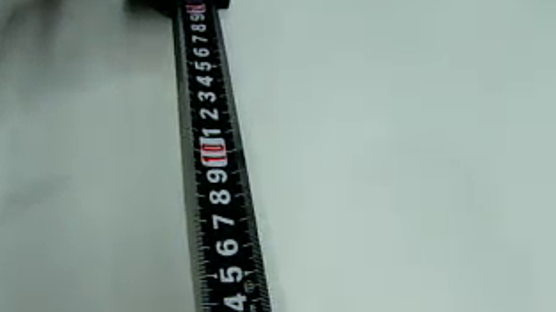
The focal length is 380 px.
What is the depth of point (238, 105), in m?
0.17
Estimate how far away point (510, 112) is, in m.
0.17
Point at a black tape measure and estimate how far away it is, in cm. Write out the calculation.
Pixel: (233, 289)
Edges: (189, 216), (250, 206)
Span in pixels = sqrt((250 - 189)^2 + (216 - 206)^2) = 62 px
Physical span ≈ 2.1 cm
Distance from the camera = focal length * physical span / span in pixels = 380 * 2.1 / 62 = 12.9 cm
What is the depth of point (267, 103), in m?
0.17
